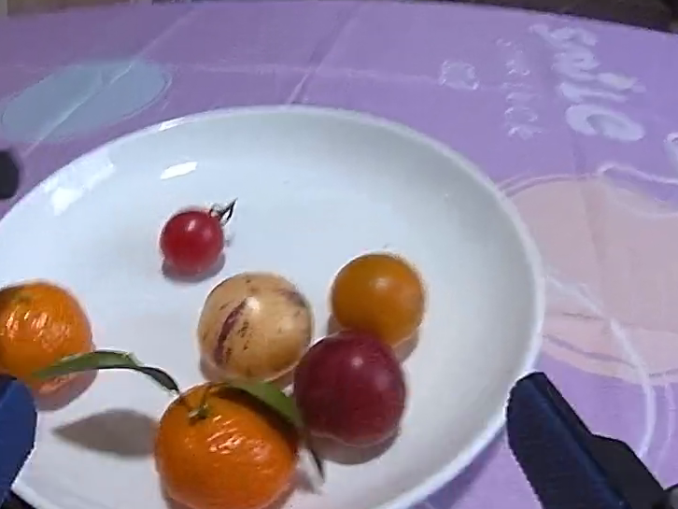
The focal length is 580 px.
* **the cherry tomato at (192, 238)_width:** 32 millimeters
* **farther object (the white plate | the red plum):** the white plate
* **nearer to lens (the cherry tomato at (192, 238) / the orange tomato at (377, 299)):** the orange tomato
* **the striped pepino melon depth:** 205 millimeters
